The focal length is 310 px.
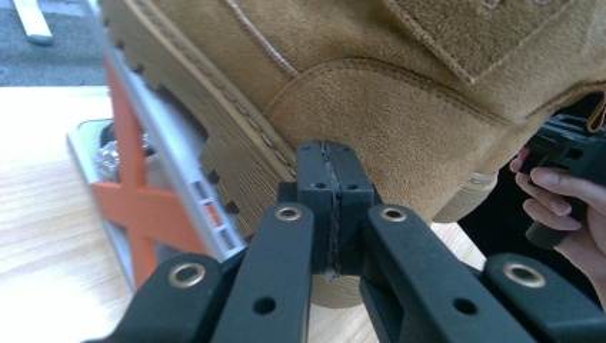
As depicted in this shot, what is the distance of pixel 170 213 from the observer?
0.549ft

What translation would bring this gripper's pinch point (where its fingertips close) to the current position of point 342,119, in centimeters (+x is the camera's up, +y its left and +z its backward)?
(2.3, -0.6, -1.3)

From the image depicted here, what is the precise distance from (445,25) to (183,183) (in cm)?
12.4

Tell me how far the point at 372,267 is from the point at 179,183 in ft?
0.339

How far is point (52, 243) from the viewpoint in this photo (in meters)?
0.245

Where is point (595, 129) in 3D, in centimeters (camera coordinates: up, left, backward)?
(3.4, -23.4, -24.6)

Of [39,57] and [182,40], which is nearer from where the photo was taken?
[182,40]

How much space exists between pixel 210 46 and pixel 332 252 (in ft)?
0.354

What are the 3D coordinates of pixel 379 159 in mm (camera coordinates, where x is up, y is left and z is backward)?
(5, -30, -123)

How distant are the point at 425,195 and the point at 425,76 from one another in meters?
0.050

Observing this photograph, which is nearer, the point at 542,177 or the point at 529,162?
the point at 542,177

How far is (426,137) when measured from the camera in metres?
0.124

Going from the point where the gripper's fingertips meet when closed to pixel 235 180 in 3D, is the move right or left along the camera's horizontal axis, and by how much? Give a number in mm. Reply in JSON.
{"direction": "left", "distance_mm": 41}

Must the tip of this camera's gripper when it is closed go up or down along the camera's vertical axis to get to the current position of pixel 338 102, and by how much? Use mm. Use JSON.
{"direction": "up", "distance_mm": 30}

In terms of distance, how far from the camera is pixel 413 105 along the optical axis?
11.9 centimetres

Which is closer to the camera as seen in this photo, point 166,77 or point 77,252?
point 166,77

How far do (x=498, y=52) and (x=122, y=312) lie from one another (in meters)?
0.293

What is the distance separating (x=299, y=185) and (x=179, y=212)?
0.099 m

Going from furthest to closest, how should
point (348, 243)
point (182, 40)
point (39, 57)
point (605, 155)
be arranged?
point (39, 57) → point (605, 155) → point (182, 40) → point (348, 243)

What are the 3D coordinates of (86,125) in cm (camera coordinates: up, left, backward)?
(4.7, 21.8, -30.9)

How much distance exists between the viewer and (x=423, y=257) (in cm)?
6.2

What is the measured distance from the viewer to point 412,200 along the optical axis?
129 millimetres

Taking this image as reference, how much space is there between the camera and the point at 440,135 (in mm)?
123

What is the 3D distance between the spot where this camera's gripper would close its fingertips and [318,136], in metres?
0.026

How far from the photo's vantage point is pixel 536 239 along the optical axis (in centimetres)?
29.1

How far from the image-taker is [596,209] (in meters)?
0.246

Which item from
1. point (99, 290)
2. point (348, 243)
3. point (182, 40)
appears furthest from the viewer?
point (99, 290)
